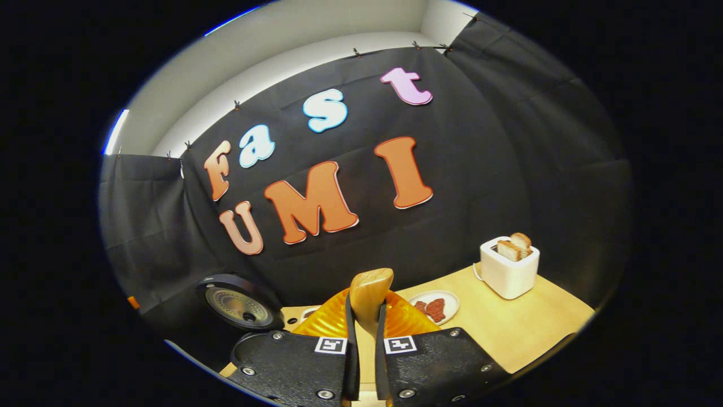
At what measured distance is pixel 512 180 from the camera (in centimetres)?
60.4

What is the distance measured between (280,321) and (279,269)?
20.02 inches

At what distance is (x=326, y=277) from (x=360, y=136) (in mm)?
728

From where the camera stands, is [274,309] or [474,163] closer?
[274,309]

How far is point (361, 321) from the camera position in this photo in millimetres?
108

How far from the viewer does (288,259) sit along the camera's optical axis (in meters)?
0.792

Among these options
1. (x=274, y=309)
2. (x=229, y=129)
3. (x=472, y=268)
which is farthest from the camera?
(x=229, y=129)

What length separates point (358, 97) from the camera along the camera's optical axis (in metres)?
0.654

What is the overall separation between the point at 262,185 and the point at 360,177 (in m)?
0.465

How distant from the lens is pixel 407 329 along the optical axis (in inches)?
3.13

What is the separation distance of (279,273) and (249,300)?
0.539m

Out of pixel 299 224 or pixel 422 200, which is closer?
pixel 422 200

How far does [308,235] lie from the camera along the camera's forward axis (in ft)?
2.495

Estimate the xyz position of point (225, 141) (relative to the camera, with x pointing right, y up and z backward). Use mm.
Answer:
(-806, 429, -752)

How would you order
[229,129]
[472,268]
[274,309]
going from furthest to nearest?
1. [229,129]
2. [472,268]
3. [274,309]

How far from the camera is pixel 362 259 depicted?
0.740m

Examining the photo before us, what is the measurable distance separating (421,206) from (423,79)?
0.672 meters

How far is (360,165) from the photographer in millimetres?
691

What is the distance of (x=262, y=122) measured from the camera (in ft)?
2.338

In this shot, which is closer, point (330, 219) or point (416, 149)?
point (416, 149)

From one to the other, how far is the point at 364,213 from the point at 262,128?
69.4cm

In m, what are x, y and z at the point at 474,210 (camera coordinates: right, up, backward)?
(0.455, -0.018, -0.649)

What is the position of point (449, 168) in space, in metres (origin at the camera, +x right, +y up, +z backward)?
(0.338, 0.173, -0.646)
